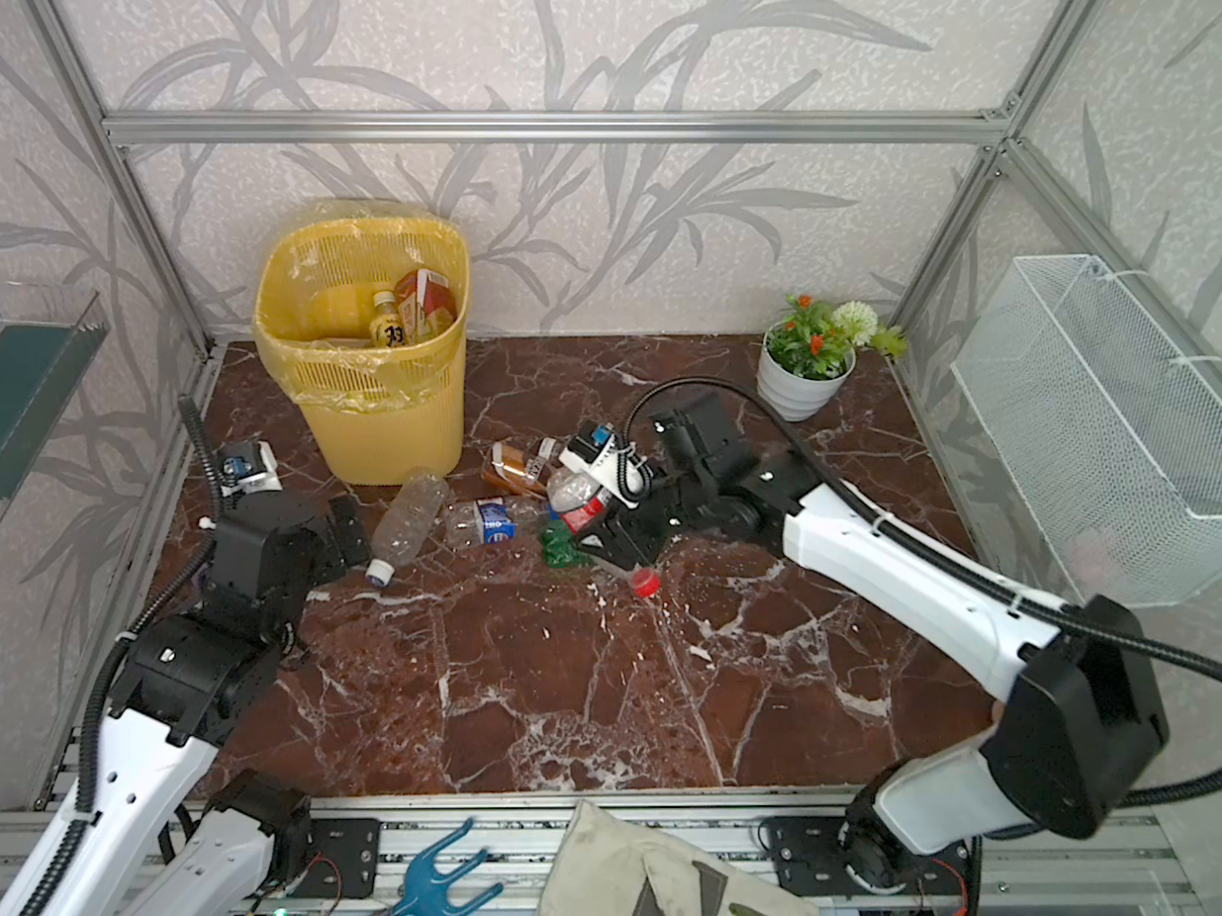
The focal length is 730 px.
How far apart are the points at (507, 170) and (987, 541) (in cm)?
86.5
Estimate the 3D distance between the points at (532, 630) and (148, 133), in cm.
81.0
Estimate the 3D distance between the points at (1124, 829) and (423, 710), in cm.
76.9
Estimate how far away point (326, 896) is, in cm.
72.4
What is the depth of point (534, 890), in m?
0.74
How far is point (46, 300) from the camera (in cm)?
88.3
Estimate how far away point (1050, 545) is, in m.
0.77
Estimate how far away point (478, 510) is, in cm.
97.1
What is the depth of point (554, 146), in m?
1.01
